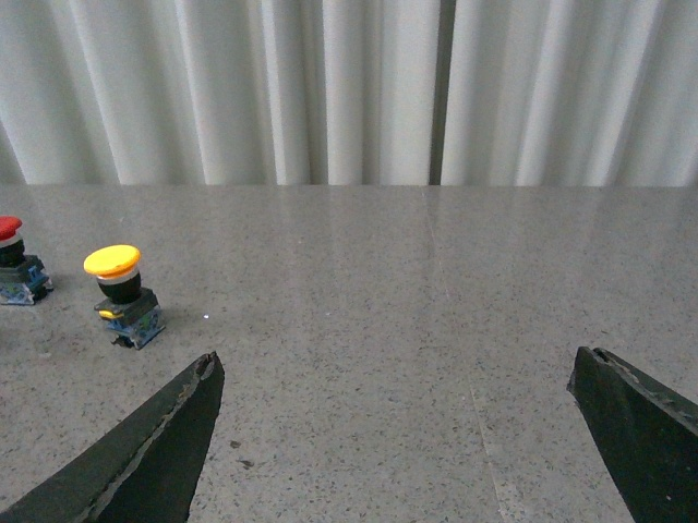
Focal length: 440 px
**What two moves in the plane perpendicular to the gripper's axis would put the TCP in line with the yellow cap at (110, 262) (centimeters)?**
18.2 cm to the left and 8.5 cm down

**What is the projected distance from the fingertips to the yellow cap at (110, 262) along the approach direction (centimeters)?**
19.7 cm

